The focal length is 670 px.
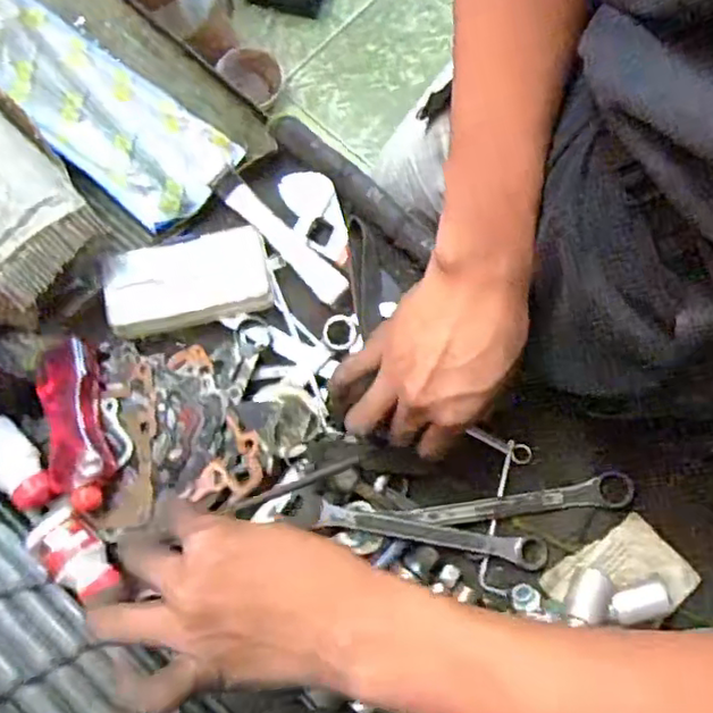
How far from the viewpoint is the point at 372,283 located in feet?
1.727

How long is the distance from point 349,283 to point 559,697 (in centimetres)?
32.8

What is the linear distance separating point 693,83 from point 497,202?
13.4cm

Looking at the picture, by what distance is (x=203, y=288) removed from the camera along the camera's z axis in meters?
0.510

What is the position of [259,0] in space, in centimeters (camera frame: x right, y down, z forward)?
(-20.6, -75.5, 142.7)

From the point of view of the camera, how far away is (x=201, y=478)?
0.473 m

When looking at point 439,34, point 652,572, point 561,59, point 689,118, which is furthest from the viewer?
point 439,34

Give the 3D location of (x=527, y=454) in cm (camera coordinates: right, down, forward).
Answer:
(12.9, 7.4, 50.8)

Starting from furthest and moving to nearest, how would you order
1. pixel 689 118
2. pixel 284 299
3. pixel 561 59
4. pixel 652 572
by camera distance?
pixel 284 299 → pixel 652 572 → pixel 561 59 → pixel 689 118

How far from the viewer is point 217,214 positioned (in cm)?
55.3

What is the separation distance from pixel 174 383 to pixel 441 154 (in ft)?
0.914

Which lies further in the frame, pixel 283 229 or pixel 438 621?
pixel 283 229

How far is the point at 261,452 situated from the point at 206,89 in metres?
0.333

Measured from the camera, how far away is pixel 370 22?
143.1 cm

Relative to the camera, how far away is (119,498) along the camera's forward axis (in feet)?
1.596

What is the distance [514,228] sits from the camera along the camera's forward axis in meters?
0.381

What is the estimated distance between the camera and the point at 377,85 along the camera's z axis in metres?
1.402

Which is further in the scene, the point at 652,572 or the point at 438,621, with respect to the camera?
the point at 652,572

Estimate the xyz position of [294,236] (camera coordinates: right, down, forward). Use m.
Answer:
(-0.050, -0.096, 0.539)

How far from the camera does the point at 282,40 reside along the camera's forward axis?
1415mm

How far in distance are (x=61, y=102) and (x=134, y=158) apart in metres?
0.073

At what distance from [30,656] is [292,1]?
1401mm

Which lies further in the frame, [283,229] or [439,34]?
[439,34]
